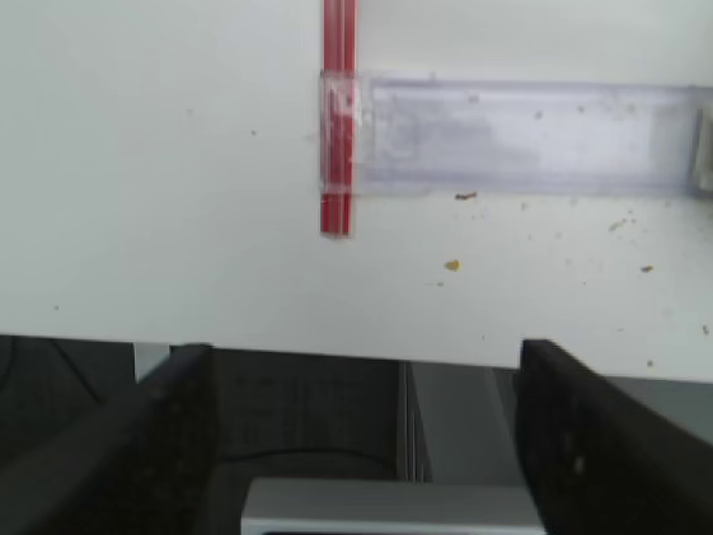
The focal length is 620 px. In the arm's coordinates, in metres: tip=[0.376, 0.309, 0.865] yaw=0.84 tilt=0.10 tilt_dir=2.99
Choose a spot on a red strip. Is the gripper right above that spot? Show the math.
Red strip: at (332, 205)
Spot straight below the gripper: (380, 237)
Error right in the picture ≈ -0.016 m
Error up in the picture ≈ 0.012 m
Picture right, in the arm's axes = (cos(yaw), sin(yaw)) = (cos(0.84), sin(0.84)) = (0.667, 0.745)
Picture up, in the arm's axes = (-sin(yaw), cos(yaw)) = (-0.745, 0.667)
Move = error right × picture right + error up × picture up = -0.016 × (0.667, 0.745) + 0.012 × (-0.745, 0.667) = (-0.020, -0.004) m
Target = tip + move = (0.376, 0.309) + (-0.020, -0.004) = (0.356, 0.305) m
Distance to move = √((-0.020)² + (-0.004)²) = 0.02040 m
Lined up (within 0.02 m)? 0.02040 ≥ 0.02, so no
